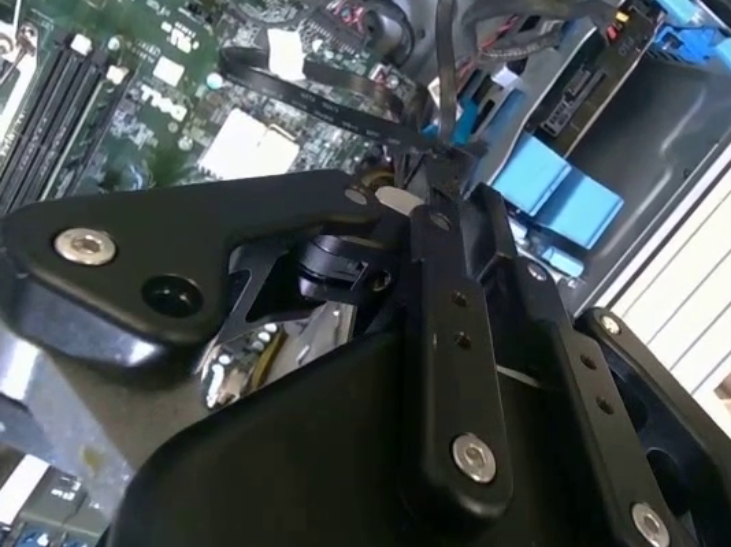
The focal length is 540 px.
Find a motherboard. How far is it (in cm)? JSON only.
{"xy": [123, 2], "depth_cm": 28.6}
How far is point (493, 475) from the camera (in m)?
0.064
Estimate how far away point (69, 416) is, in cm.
6.3
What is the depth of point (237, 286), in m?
0.092
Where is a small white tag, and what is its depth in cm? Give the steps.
Position in the image: (284, 43)
Endpoints: (268, 55), (304, 54)
Size in the image = √((304 − 268)² + (55 − 54)²) = 36 px
Real size ≈ 1.3 cm
Distance from the camera = focal length × real size ÷ size in the image = 540 × 1.3 ÷ 36 = 19.5 cm
